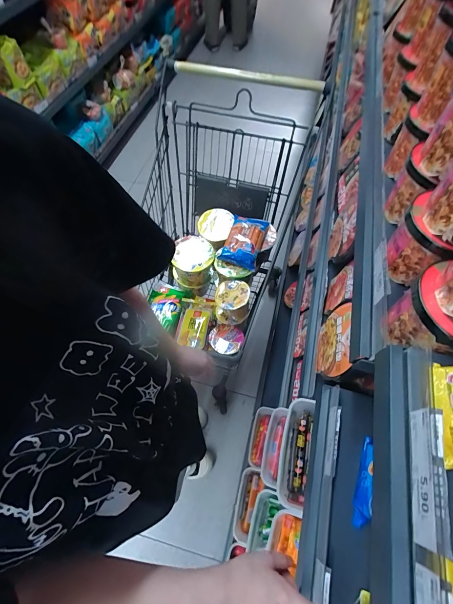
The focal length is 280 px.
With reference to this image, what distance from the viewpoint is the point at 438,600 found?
0.186 metres

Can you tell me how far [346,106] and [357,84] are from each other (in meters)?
0.145

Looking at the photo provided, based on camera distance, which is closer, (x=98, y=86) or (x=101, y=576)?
(x=101, y=576)

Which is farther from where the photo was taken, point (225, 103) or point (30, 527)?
point (225, 103)

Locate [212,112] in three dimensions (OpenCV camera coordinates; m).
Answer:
(-0.042, -0.552, 0.814)

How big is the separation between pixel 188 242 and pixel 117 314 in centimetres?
68.3

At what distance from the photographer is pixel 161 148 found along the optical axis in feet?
2.871

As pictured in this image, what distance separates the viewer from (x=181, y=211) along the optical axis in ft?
3.447

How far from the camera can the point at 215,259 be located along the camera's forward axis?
0.871 meters

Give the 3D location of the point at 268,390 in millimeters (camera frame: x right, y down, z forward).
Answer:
(168, 353, 1112)

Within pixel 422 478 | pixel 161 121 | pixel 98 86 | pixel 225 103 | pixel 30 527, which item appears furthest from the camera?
pixel 98 86

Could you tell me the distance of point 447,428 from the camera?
249mm

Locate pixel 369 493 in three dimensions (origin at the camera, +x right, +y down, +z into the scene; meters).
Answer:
(0.209, 0.281, 0.408)

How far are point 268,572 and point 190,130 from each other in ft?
3.344

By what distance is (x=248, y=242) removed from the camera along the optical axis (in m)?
0.874

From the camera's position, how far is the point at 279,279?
1.517 meters

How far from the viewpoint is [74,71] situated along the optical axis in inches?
56.09

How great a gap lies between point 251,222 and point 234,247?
0.396 feet

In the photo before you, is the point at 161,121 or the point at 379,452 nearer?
the point at 379,452

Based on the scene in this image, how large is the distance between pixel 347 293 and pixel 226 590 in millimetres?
568

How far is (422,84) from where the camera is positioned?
0.493 metres

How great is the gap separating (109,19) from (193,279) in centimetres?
183.1

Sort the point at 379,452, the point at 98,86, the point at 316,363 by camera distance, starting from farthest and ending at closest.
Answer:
the point at 98,86 > the point at 316,363 > the point at 379,452
